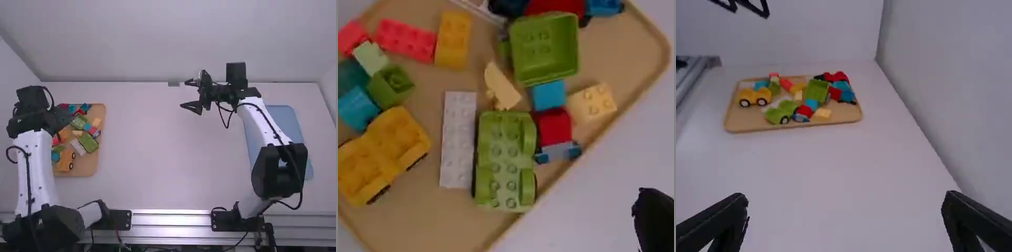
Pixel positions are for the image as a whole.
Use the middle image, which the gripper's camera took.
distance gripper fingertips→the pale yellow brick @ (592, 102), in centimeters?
Around 28.2 cm to the pale yellow brick @ (592, 102).

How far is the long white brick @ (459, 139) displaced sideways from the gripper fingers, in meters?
About 0.012 m left, I think.

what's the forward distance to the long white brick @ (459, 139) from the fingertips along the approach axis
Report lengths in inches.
8.5 in more.

